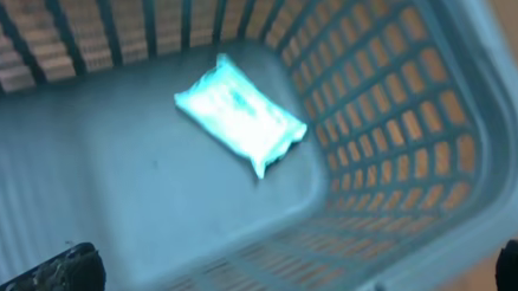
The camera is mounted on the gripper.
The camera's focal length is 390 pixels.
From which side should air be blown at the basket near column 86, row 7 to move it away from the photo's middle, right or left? Right
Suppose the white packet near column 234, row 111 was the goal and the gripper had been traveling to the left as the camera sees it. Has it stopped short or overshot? Stopped short
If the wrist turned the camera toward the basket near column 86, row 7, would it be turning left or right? Left
